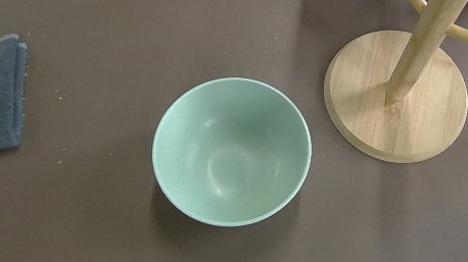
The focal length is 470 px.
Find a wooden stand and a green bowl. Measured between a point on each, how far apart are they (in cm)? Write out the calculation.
Wooden stand: at (394, 90), depth ~ 46.3 cm
Green bowl: at (233, 145), depth ~ 44.9 cm
Offset across the image ~ 16.5 cm
Depth offset = 46.3 - 44.9 = 1.4 cm
Distance = sqrt(offset across the image**2 + depth offset**2) = sqrt(16.5**2 + 1.4**2) = 16.6 cm
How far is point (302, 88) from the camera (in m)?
0.494
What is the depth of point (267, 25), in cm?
52.3
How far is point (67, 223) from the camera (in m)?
0.421
